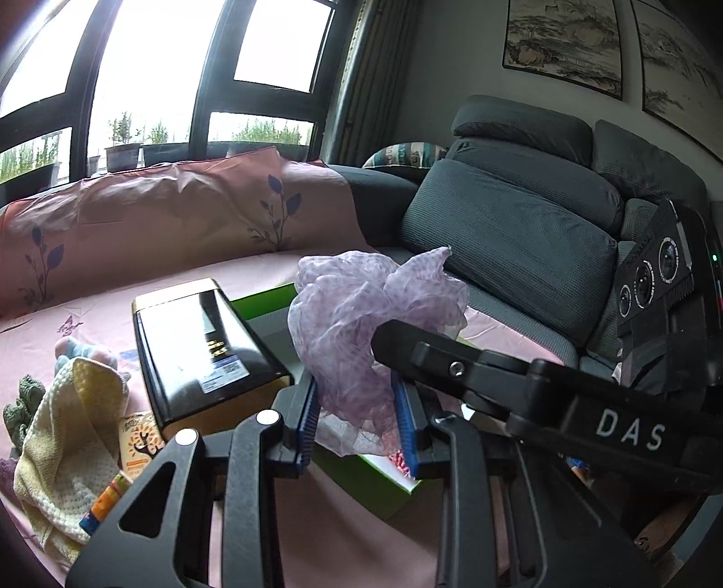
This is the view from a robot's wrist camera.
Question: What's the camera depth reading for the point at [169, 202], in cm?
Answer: 45.2 cm.

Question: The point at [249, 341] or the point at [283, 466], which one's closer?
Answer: The point at [283, 466].

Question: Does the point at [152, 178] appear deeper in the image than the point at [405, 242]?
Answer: No.

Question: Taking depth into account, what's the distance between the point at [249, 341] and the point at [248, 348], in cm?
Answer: 0.7 cm.

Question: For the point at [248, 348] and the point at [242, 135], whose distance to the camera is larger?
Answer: The point at [242, 135].

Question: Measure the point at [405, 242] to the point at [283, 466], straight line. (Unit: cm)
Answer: 85.5 cm.

